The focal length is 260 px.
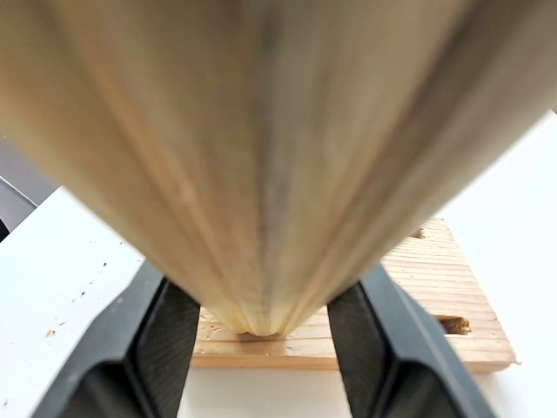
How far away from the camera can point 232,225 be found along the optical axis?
0.173 feet

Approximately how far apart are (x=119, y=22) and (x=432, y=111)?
1.64 inches

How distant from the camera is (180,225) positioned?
53mm

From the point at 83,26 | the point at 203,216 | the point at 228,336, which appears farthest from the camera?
the point at 228,336

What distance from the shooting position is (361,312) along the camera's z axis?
0.06 m

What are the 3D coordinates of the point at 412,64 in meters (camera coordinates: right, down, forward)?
(0.018, -0.020, 0.034)

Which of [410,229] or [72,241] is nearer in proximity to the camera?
[410,229]

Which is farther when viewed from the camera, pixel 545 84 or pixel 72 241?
pixel 72 241

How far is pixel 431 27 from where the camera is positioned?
31 millimetres

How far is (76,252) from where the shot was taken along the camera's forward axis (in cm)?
18.7

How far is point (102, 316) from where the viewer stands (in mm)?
60

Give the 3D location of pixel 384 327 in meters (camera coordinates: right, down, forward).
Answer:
(0.024, 0.023, 0.058)

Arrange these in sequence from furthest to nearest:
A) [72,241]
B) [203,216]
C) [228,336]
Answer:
[72,241], [228,336], [203,216]

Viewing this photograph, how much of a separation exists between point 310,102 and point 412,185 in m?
0.03

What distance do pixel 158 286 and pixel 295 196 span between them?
0.04 meters

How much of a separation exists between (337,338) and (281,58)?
0.234 ft

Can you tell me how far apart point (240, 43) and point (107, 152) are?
0.085 feet

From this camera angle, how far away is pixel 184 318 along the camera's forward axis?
0.07 m

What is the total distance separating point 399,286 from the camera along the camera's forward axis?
0.07 meters

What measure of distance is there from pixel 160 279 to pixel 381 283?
56 mm

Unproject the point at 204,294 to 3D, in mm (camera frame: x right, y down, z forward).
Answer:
(-19, 19, 71)

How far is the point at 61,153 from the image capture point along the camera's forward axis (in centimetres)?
4.1

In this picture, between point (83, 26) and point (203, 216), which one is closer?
point (83, 26)
